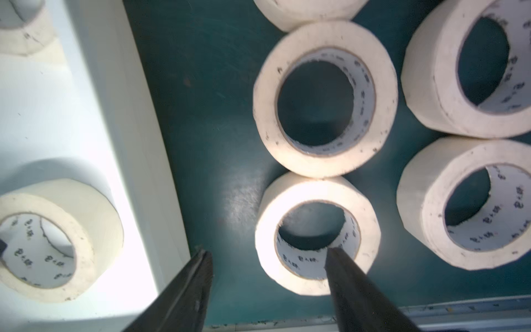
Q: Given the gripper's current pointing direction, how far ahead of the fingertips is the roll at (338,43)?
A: 10.3 centimeters more.
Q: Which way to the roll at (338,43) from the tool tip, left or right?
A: I'm going with right.
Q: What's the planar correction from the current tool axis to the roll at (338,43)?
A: Move the gripper 5.5 centimeters right and 10.0 centimeters up.
